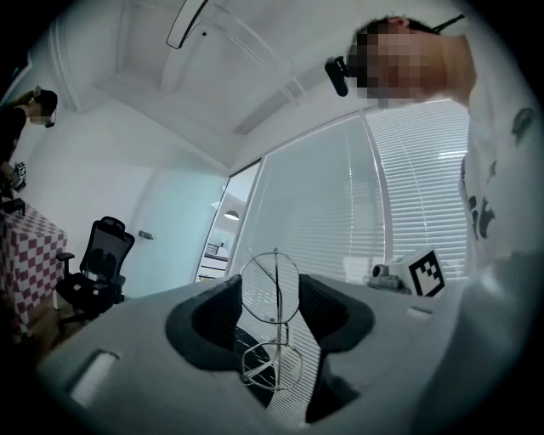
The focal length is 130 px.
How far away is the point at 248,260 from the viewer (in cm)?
99.8

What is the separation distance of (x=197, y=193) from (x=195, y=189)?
0.06 m

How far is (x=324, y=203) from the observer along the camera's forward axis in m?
0.73

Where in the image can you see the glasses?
[270,321]

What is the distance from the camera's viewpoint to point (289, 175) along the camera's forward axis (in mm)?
1066

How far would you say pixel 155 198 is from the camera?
1.49 meters

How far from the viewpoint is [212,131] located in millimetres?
2148

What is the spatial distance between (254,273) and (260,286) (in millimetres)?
119

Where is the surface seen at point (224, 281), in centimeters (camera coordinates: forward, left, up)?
(7.5, 3.1, -4.3)

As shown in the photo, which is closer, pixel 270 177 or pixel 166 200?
pixel 270 177

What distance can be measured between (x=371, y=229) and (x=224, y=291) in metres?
0.64

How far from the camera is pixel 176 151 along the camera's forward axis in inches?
66.67

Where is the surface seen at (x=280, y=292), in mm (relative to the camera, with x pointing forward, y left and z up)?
(679, -49, -447)

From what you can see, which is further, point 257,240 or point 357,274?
point 257,240

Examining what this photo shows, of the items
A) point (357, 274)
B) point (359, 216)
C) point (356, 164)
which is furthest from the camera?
point (356, 164)

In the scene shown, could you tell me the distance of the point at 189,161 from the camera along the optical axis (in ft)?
6.10

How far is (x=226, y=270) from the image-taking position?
1149 mm

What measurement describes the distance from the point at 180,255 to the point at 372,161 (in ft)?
8.04
